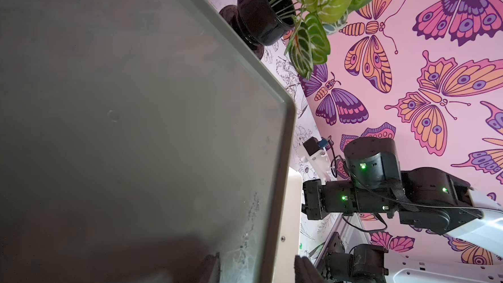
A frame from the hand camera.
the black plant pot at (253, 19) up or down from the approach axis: Up.
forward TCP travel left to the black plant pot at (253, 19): 30 cm.
